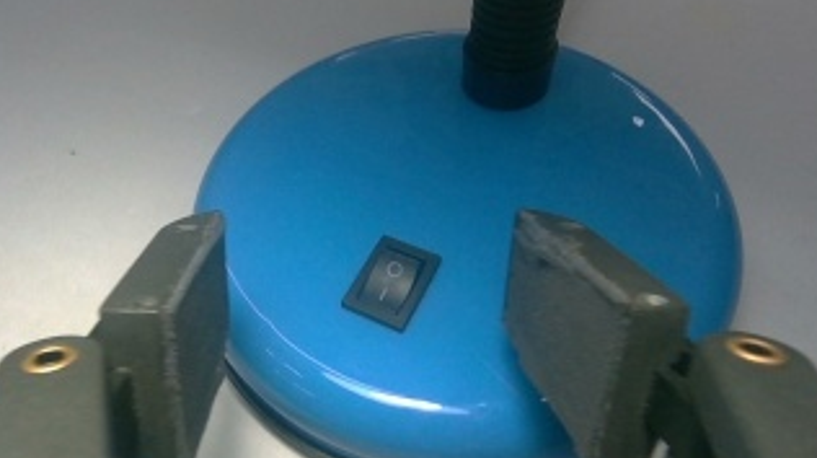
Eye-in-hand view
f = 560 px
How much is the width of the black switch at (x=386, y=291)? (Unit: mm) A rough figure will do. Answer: 14 mm
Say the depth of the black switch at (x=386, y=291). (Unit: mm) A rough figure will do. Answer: 124 mm
